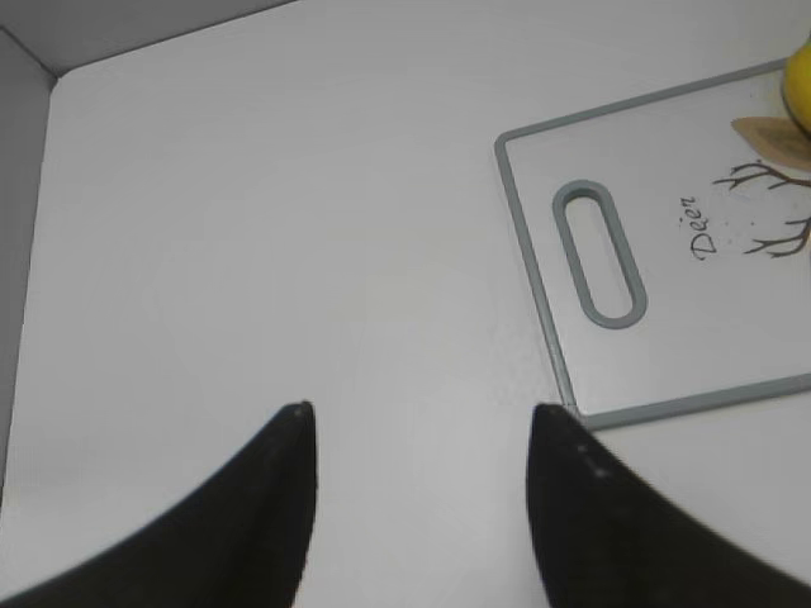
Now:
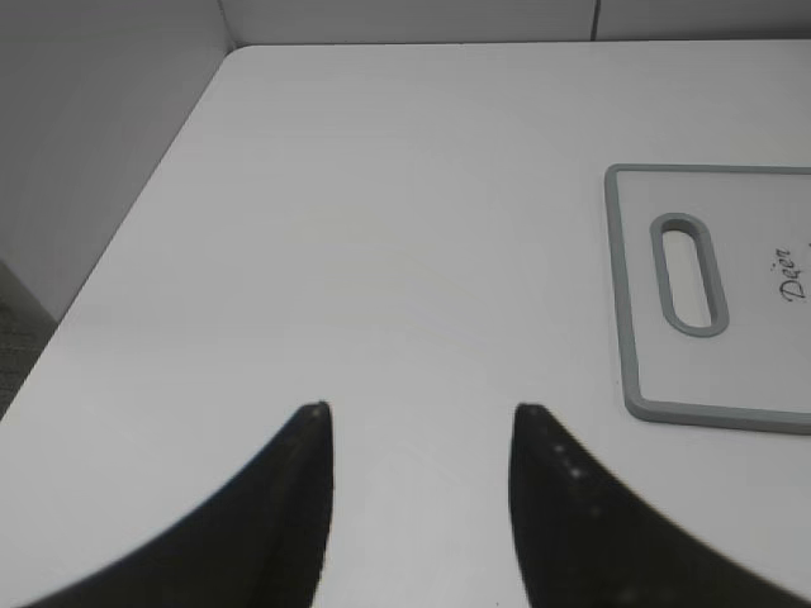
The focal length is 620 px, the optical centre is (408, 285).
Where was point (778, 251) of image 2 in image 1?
[683, 200]
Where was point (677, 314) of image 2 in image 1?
[595, 306]
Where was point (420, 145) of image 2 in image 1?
[295, 157]
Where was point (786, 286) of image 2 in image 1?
[696, 243]
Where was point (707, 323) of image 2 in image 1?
[627, 309]
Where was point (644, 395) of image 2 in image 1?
[580, 408]
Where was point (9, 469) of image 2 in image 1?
out of view
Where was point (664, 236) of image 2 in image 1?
[567, 210]
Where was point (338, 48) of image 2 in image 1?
[170, 42]
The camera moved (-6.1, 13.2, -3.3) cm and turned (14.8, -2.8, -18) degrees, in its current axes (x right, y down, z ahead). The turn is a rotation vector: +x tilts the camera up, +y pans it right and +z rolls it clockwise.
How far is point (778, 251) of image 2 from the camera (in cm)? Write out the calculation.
Same point in image 1: (683, 200)
Lens distortion: small
Corrected for the turn = (683, 200) rotated by (-14.8, 2.8, 18) degrees = (712, 456)
Parallax in y = 456 - 251 = 205 px
Pixels from centre = 456 - 285 = 171 px
Depth = (focal length * move down - pixels from centre * move ahead) / parallax = (620 * 13.2 - 171 * (-3.3)) / 205 = (8184 - (-564.3)) / 205 = 8748.3 / 205 = 42.7 cm
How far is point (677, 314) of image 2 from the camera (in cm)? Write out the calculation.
Same point in image 1: (595, 306)
Lens distortion: small
Corrected for the turn = (595, 306) rotated by (-14.8, 2.8, 18) degrees = (597, 538)
Parallax in y = 538 - 314 = 224 px
Pixels from centre = 538 - 285 = 253 px
Depth = (focal length * move down - pixels from centre * move ahead) / parallax = (620 * 13.2 - 253 * (-3.3)) / 224 = (8184 - (-834.9)) / 224 = 9018.9 / 224 = 40.3 cm
